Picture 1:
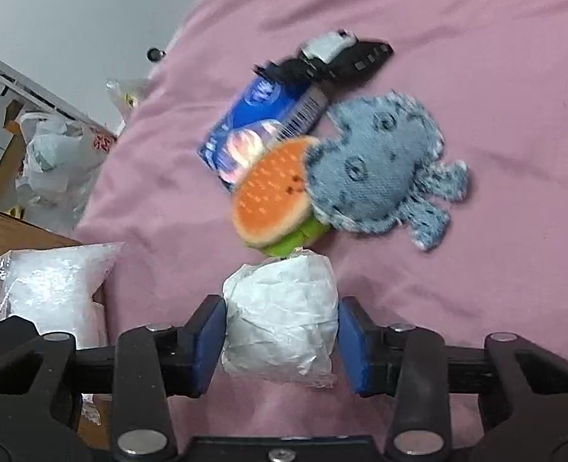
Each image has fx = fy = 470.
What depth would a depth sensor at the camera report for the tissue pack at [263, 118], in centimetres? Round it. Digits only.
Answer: 24
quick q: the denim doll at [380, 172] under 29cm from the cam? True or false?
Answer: True.
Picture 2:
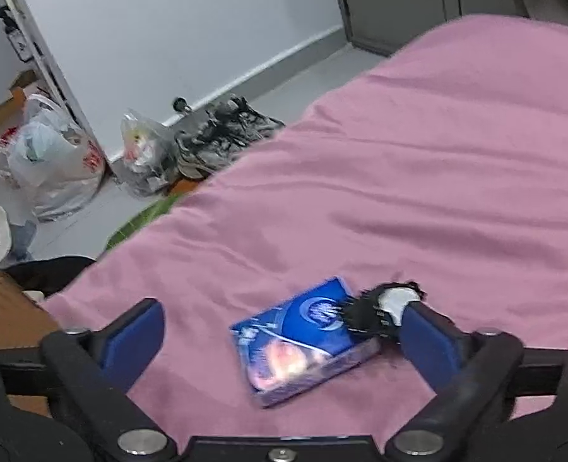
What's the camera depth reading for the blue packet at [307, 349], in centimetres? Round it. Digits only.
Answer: 25
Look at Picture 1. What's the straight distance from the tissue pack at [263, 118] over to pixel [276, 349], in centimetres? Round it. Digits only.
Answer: 15
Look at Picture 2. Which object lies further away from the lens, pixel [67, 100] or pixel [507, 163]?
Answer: pixel [67, 100]
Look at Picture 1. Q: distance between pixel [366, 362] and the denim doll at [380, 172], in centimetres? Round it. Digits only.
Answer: 11
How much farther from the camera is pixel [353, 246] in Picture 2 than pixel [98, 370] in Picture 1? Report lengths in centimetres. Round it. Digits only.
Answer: 22
